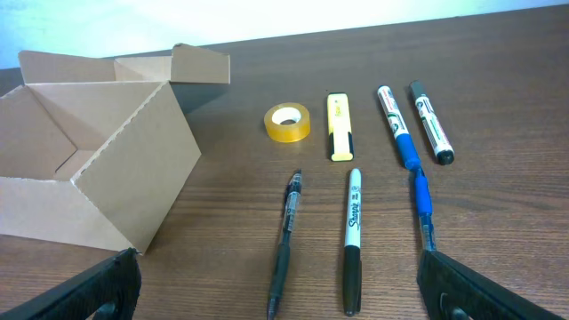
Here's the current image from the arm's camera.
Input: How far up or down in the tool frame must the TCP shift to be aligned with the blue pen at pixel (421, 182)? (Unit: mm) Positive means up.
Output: -56
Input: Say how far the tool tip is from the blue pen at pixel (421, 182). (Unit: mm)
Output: 208
